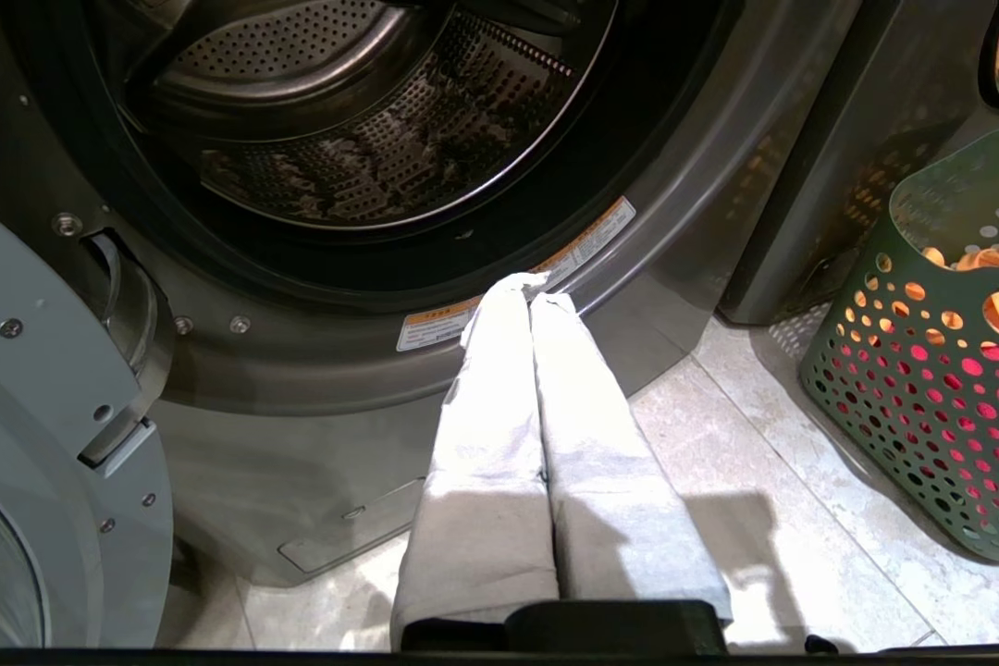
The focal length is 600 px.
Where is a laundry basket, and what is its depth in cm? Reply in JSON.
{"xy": [934, 391], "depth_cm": 60.8}
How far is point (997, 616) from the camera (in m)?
0.664
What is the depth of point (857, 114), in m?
0.576
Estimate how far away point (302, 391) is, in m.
0.456
